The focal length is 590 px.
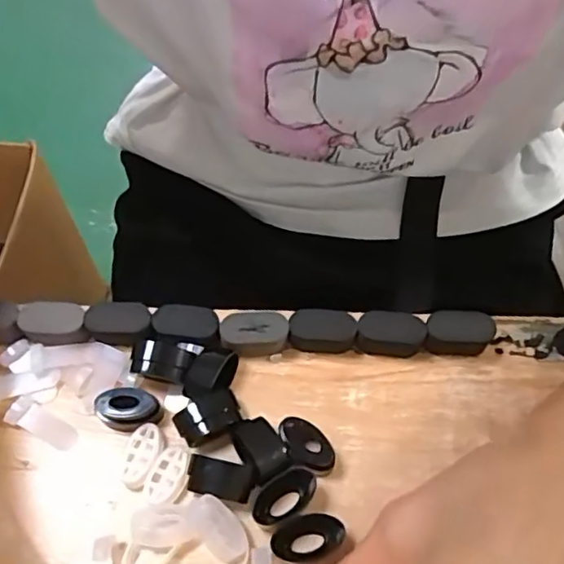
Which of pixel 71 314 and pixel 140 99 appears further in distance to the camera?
pixel 140 99

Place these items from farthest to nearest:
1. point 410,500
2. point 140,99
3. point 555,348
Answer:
point 140,99 > point 555,348 > point 410,500

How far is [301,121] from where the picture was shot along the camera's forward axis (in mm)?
303

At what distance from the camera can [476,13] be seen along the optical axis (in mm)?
235

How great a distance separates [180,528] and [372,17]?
246 millimetres

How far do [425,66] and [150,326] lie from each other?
196mm

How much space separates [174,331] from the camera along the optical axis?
0.335 meters

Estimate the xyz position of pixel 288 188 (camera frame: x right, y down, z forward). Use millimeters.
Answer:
(5, -65, 408)

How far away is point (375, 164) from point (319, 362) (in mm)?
119

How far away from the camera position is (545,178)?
418 mm

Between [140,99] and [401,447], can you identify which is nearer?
[401,447]

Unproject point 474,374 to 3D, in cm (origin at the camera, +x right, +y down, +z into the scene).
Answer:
(10.9, 5.2, 33.2)

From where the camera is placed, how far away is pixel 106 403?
1.012ft

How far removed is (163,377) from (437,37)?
217mm

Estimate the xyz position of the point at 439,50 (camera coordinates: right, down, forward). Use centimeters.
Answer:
(6.7, -9.8, 25.1)

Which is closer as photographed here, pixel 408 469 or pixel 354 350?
pixel 408 469

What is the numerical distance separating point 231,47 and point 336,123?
0.063 metres

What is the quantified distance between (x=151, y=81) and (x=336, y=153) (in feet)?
0.653

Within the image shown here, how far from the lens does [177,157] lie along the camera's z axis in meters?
0.419

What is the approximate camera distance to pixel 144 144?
1.413 ft

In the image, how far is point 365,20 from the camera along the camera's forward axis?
0.245 meters

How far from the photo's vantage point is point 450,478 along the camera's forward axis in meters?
0.244

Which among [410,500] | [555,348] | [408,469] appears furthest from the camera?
[555,348]
